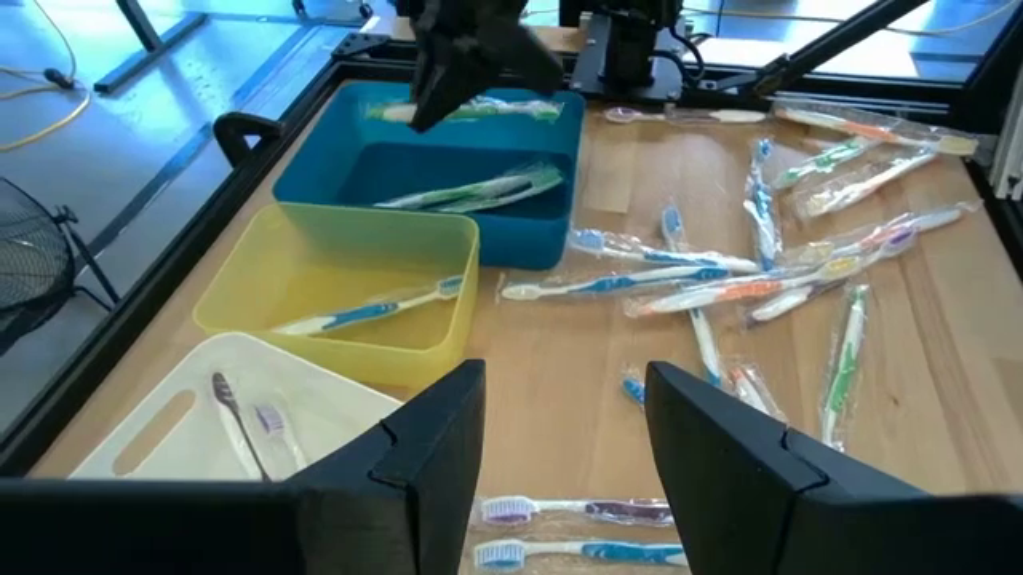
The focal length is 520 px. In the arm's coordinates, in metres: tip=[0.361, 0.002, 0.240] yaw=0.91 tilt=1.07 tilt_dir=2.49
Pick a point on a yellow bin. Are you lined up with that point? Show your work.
Yellow bin: at (304, 254)
Going straight down, the gripper lands: below the image
Gap right in the image ≈ -0.202 m
Gap up in the image ≈ 0.268 m
Image right, in the arm's axes = (cos(yaw), sin(yaw)) = (cos(0.91), sin(0.91)) = (0.614, 0.790)
Image up, in the arm's axes = (-sin(yaw), cos(yaw)) = (-0.790, 0.614)
Move = gap right × image right + gap up × image up = -0.202 × (0.614, 0.790) + 0.268 × (-0.790, 0.614) = (-0.336, 0.005) m
New position = tip + move = (0.361, 0.002) + (-0.336, 0.005) = (0.025, 0.007) m
Distance to move = √((-0.336)² + 0.005²) = 0.336 m
Lined up (within 0.02 m)? 0.336 ≥ 0.02, so no
